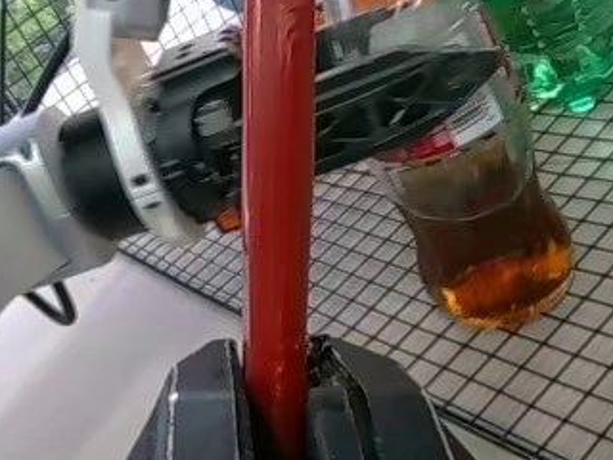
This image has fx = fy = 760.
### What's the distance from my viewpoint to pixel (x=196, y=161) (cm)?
Roughly 23.9 centimetres.

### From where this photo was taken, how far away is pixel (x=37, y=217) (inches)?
It's about 9.9 inches away.

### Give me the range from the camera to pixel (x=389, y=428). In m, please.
The depth is 0.072 metres.

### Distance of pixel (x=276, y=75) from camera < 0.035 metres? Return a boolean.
false

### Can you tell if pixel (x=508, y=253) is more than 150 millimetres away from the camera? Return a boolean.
true

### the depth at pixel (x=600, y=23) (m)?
About 0.345 metres.

